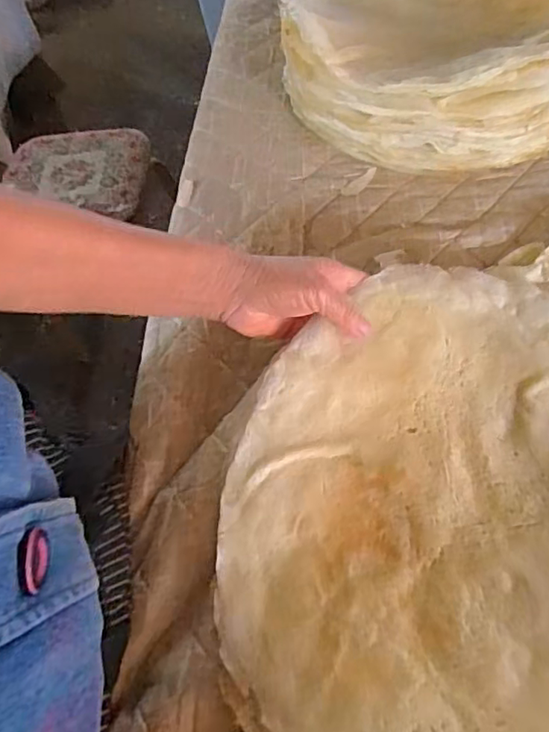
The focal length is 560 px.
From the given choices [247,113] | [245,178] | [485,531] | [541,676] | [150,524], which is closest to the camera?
[541,676]

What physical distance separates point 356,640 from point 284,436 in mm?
132

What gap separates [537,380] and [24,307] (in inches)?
14.86

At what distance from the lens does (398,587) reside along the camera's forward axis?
38.5 cm

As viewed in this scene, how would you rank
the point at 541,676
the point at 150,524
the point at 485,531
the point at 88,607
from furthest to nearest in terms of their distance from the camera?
the point at 150,524, the point at 485,531, the point at 541,676, the point at 88,607

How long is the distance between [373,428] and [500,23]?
49.9 cm

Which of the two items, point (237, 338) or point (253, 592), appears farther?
point (237, 338)

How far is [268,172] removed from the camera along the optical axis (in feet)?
1.925

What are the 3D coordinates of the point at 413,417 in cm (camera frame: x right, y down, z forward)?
(10.7, 3.6, 42.4)

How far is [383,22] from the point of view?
0.575 metres

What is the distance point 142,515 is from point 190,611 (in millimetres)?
76

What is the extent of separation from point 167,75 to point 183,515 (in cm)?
193.7

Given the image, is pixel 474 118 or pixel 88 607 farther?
pixel 474 118

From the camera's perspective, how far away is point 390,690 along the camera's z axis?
1.145ft

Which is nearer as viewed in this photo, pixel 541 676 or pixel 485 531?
pixel 541 676

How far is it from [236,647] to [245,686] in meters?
0.020

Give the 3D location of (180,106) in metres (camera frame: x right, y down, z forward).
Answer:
(-0.348, -0.970, 1.988)

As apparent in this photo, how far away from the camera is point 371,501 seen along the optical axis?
41.1 cm

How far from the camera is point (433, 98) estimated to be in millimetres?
499

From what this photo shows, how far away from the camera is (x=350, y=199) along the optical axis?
22.15 inches

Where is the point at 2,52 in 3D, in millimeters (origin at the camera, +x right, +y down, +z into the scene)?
(-609, -713, 1242)

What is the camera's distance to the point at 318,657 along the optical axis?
36.5 centimetres

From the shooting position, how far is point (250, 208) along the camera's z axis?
57.2 centimetres
